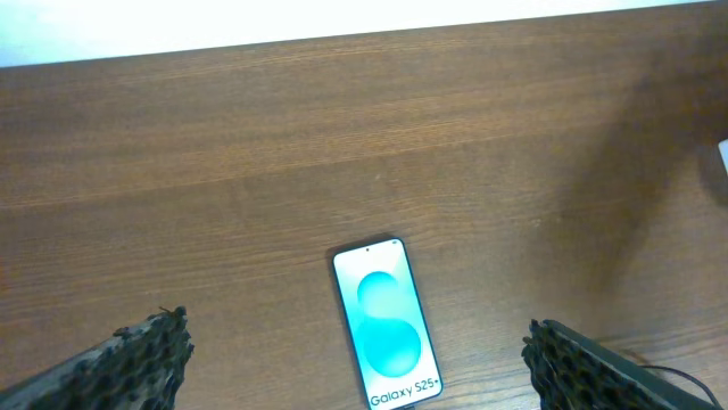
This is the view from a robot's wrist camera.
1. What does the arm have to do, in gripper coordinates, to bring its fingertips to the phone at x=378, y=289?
13 millimeters to the right, 164 millimeters down, 223 millimeters forward
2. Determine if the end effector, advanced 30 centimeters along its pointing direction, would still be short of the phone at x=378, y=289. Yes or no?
no
